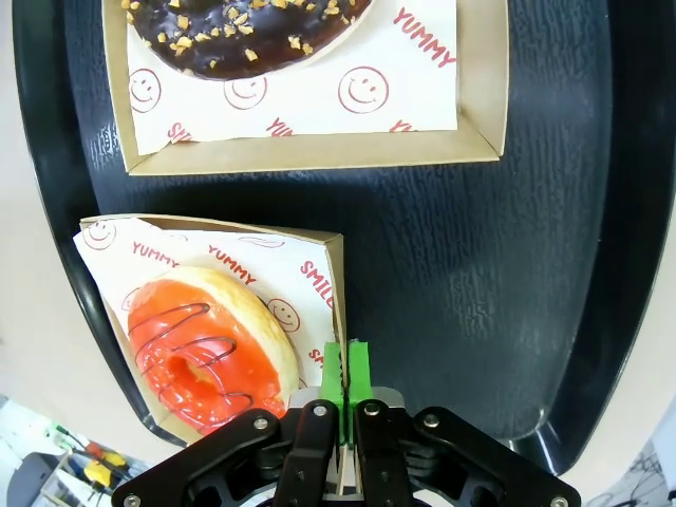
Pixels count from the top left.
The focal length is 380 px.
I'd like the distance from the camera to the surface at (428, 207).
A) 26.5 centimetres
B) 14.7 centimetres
B)
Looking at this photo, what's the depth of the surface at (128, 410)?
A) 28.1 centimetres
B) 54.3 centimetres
A)
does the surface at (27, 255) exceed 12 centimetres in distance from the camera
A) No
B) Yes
B)
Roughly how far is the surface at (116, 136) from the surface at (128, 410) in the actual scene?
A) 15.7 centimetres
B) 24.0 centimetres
B)
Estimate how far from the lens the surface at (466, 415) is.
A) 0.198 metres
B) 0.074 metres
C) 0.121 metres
A)
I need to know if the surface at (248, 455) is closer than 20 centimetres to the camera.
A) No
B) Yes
B)
